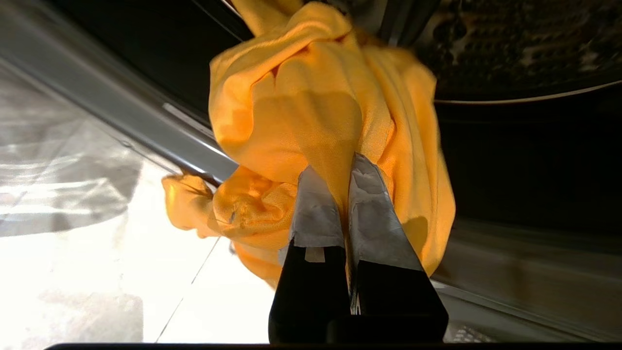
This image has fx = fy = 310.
the spot at x=193, y=270 distance to camera	57.8 centimetres
farther of the spot at x=178, y=163 and the spot at x=68, y=73	The spot at x=178, y=163
the spot at x=55, y=23 z-depth	24.2 centimetres
lens-to-spot at x=66, y=214 distance	56.1 centimetres
depth to the spot at x=25, y=169	56.4 centimetres
point-to-point distance the spot at x=25, y=169–the spot at x=193, y=270	35.3 centimetres
distance from camera to the spot at x=43, y=159	57.1 centimetres
